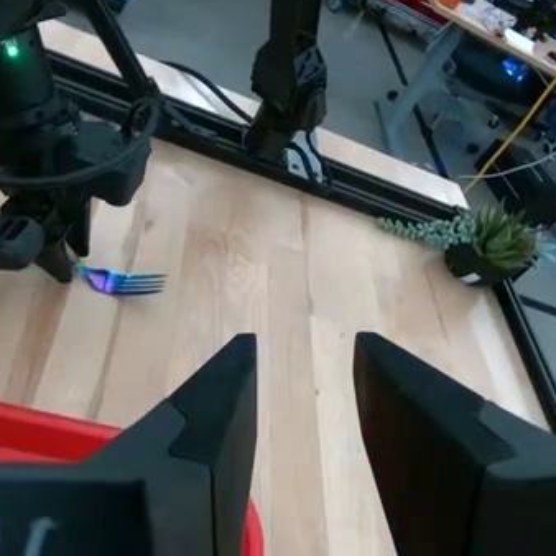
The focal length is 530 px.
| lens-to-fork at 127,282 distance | 19 inches |
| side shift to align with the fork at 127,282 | Left by 5 inches |
